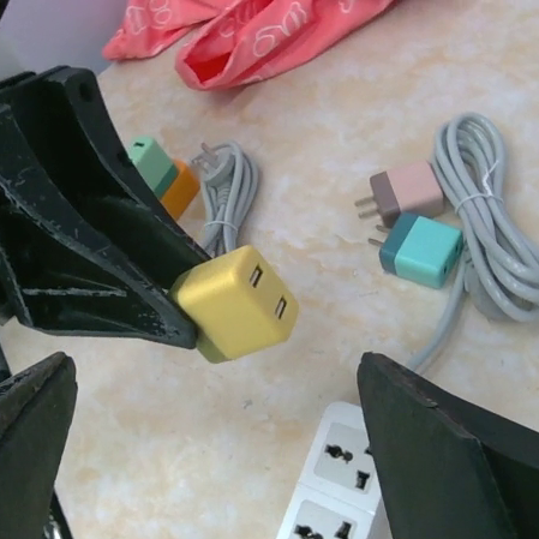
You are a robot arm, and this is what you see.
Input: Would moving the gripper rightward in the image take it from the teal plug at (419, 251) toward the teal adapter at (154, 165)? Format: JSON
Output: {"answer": "no"}
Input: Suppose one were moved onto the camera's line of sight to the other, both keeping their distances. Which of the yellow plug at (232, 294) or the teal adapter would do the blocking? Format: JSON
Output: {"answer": "the yellow plug"}
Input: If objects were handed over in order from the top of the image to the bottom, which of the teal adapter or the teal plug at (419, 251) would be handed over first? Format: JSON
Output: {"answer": "the teal adapter"}
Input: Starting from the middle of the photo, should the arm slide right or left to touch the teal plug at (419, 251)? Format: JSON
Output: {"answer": "right"}
